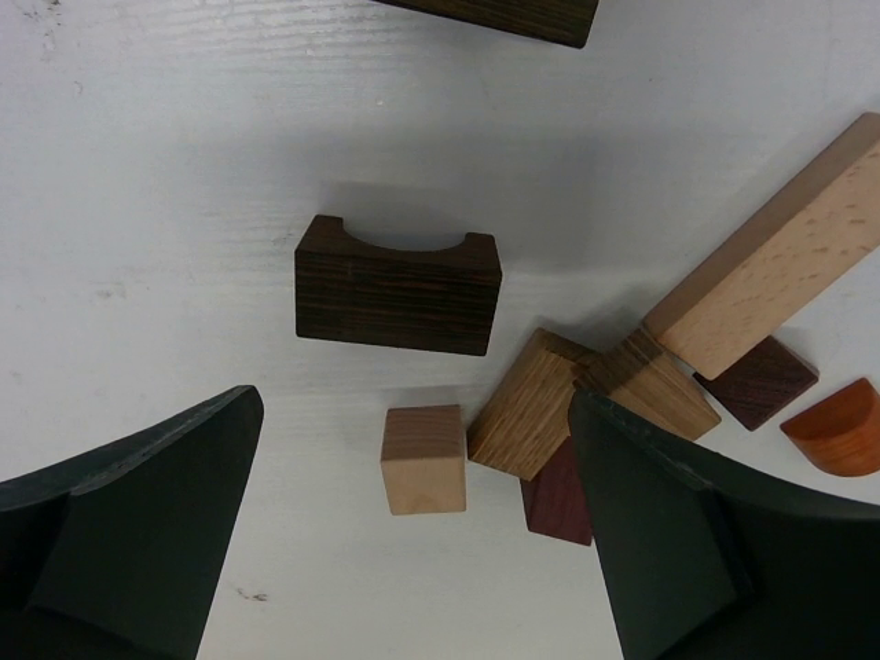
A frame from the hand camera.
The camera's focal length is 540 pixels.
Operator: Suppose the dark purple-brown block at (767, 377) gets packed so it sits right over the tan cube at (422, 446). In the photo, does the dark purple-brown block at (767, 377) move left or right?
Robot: left
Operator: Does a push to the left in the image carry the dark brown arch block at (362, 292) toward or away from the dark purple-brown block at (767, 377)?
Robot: away from
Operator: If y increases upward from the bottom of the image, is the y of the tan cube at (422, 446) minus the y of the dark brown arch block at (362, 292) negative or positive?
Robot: negative
